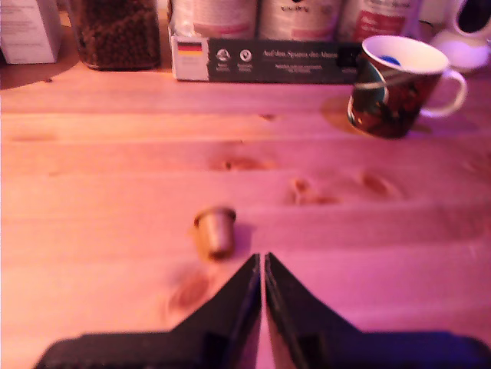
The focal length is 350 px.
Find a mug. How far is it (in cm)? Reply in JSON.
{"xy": [401, 69], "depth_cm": 30.9}
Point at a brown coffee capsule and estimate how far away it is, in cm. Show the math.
Pixel: (213, 223)
Endpoints: (215, 207), (215, 257)
Apparent size = 257 - 207 = 50 px
Physical size ~ 3.4 cm
Depth = focal length * physical size / apparent size = 350 * 3.4 / 50 = 23.8 cm
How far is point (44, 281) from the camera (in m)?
0.220
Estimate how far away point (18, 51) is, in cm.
40.2
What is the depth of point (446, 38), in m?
0.490
